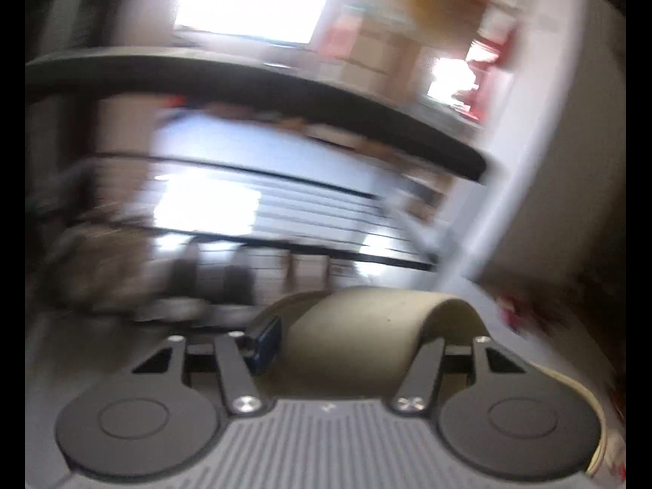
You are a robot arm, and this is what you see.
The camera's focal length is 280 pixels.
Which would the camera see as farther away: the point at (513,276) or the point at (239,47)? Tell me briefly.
Looks like the point at (239,47).
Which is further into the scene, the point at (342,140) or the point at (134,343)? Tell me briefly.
The point at (342,140), I'd say.
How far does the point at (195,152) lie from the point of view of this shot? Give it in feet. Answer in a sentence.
I'd estimate 4.7 feet.
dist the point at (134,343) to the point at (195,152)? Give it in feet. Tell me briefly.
roughly 4.3 feet
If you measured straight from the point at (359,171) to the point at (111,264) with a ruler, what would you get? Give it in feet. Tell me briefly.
Somewhere around 6.4 feet.
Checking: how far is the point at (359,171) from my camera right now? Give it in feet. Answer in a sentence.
It's about 7.0 feet away.
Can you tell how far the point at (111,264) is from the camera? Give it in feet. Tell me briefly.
Somewhere near 1.5 feet.
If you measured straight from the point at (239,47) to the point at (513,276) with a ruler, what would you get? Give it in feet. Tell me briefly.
Around 10.1 feet, point to point.
